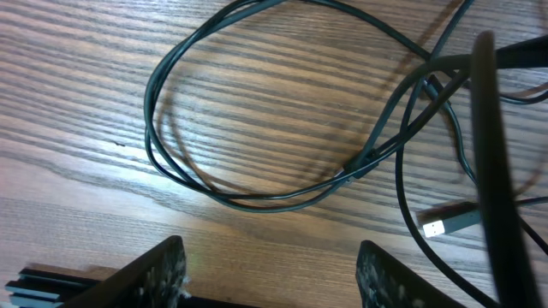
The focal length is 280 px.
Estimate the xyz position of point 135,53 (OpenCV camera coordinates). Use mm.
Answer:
(-83, -61, 165)

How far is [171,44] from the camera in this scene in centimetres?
16.2

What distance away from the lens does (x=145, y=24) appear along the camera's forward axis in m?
0.16

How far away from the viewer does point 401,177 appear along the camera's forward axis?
0.611ft

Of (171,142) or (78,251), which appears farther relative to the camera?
(78,251)

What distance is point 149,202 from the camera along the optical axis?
0.21 m

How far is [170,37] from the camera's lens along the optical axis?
0.16 m

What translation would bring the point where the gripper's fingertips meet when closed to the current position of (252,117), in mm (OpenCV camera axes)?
(-13, -57, 82)

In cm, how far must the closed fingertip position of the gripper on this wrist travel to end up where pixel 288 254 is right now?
14.0

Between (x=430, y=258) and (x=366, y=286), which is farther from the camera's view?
(x=430, y=258)

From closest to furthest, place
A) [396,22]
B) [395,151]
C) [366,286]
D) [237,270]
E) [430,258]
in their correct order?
[366,286] → [396,22] → [395,151] → [430,258] → [237,270]

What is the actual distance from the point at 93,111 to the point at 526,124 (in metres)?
0.27

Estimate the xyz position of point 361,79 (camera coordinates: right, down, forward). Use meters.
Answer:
(0.051, -0.044, 0.162)

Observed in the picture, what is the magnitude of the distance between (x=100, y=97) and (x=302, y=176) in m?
0.14

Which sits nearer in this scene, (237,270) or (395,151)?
(395,151)

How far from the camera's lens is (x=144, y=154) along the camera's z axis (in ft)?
0.64

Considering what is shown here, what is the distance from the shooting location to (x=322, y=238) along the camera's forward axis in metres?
0.22

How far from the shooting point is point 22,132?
19.5cm

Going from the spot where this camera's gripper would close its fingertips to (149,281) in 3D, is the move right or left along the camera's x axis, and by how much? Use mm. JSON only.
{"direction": "left", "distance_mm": 31}

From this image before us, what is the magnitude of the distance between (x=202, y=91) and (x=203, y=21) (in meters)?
0.04

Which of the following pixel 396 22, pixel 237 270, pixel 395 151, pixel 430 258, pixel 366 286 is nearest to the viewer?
pixel 366 286

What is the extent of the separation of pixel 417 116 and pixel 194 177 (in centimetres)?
15.3

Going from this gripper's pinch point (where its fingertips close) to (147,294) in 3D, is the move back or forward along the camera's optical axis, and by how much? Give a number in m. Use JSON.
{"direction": "back", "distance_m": 0.026}

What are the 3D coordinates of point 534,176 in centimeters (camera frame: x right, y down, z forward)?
(17.0, 1.4, 18.0)

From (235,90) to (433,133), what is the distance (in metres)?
0.13

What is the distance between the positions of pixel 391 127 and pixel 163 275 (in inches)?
5.90

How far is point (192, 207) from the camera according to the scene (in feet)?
0.70
